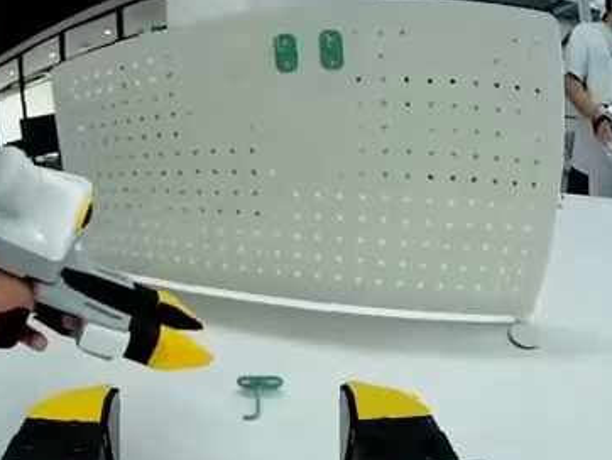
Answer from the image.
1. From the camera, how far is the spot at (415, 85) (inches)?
13.5
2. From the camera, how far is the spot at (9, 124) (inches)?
156.2
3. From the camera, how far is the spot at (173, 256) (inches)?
19.4
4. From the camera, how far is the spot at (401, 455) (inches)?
2.8
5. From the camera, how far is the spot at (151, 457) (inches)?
9.2
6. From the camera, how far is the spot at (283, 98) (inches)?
15.0
